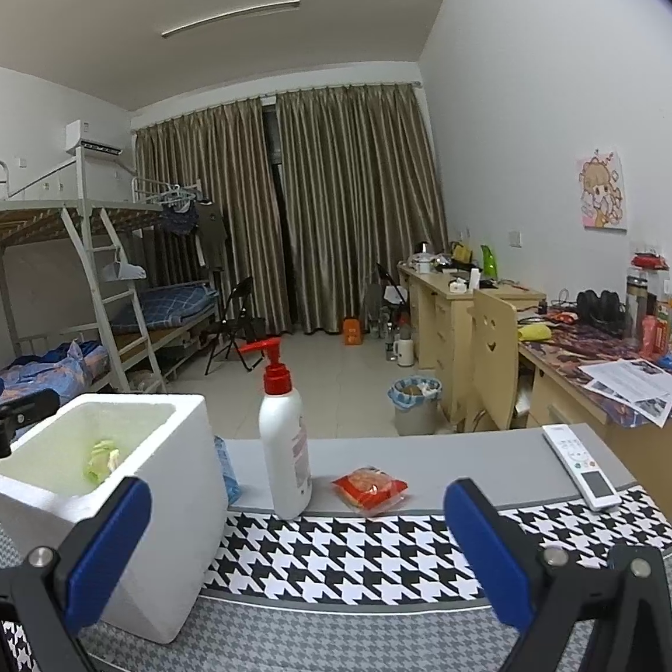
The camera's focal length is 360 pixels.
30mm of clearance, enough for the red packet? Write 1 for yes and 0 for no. 0
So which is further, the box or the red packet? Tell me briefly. The red packet, it's more distant.
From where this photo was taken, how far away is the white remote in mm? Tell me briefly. 344mm from the camera.
